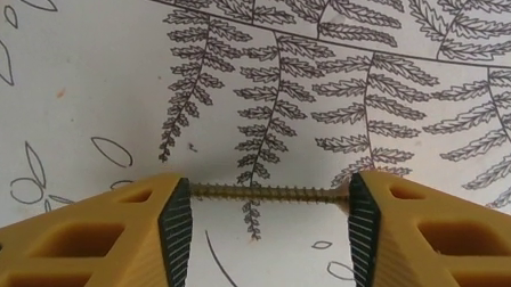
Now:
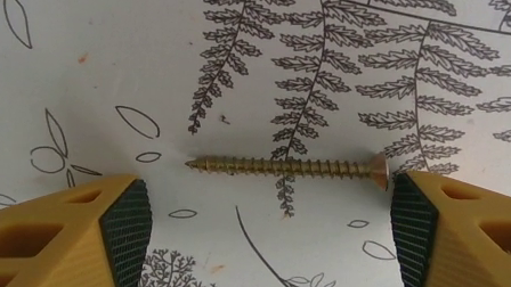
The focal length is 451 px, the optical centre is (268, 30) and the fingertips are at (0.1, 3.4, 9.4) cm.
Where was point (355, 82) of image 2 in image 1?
[310, 109]
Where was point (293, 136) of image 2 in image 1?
[256, 162]
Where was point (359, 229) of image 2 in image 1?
[323, 250]
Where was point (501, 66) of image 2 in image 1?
[441, 91]
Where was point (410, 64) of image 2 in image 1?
[359, 91]
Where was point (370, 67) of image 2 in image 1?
[323, 95]
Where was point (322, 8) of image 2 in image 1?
[276, 43]
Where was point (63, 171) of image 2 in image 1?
[41, 201]
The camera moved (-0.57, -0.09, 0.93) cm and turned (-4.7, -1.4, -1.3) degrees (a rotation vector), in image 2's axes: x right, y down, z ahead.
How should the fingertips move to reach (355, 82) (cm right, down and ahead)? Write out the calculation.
In image 1: (310, 109)
Lens distortion: small
With the camera's turn undone = (310, 109) rotated by (4.7, 1.4, 1.3) degrees = (319, 73)
Parallax in x = 319 - 355 = -36 px
Pixels from centre = 319 - 268 = 51 px
Depth = (focal length · move right - pixels from centre · move ahead) / parallax = (451 · (-0.57) - 51 · 0.93) / (-36) = (-257.07 - 47.43) / (-36) = -304.5 / (-36) = 8.5 cm
Right of the camera = (x - centre x) · depth / focal length = (355 - 268) · 8.5 / 451 = 1.6 cm
Down from the camera = (y - centre y) · depth / focal length = (82 - 30) · 8.5 / 451 = 1.0 cm
Offset = (right, down, depth) - fingertips = (1.6, 1.0, 8.5) - (0.1, 3.4, 9.4) = (1.5, -2.4, -0.9) cm
If I closed now, would that point be between the fingertips? no
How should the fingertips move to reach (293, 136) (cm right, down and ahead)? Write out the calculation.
In image 1: (256, 162)
Lens distortion: small
With the camera's turn undone = (256, 162) rotated by (4.7, 1.4, 1.3) degrees = (265, 122)
Parallax in x = 265 - 293 = -28 px
Pixels from centre = 265 - 268 = -3 px
Depth = (focal length · move right - pixels from centre · move ahead) / parallax = (451 · (-0.57) - (-3) · 0.93) / (-28) = (-257.07 - (-2.79)) / (-28) = -254.28 / (-28) = 9.1 cm
Right of the camera = (x - centre x) · depth / focal length = (293 - 268) · 9.1 / 451 = 0.5 cm
Down from the camera = (y - centre y) · depth / focal length = (136 - 30) · 9.1 / 451 = 2.1 cm
Offset = (right, down, depth) - fingertips = (0.5, 2.1, 9.1) - (0.1, 3.4, 9.4) = (0.4, -1.3, -0.3) cm
If I closed now, would that point be between the fingertips? maybe
